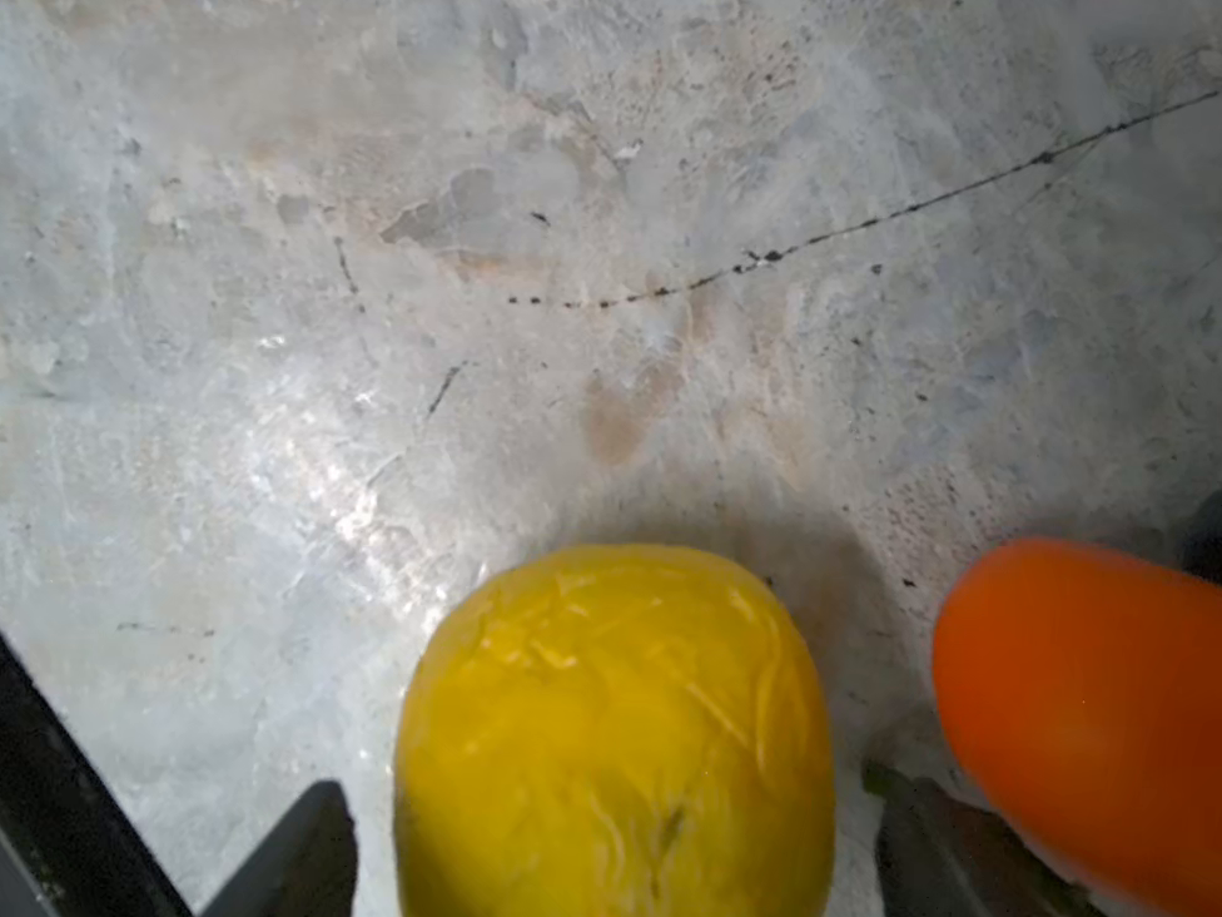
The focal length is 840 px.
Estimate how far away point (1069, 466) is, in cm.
12.2
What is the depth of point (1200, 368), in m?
0.12
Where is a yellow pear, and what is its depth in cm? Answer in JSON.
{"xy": [607, 710], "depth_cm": 8.4}
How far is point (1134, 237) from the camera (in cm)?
12.3
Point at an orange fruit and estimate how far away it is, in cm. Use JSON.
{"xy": [1161, 735], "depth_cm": 8.0}
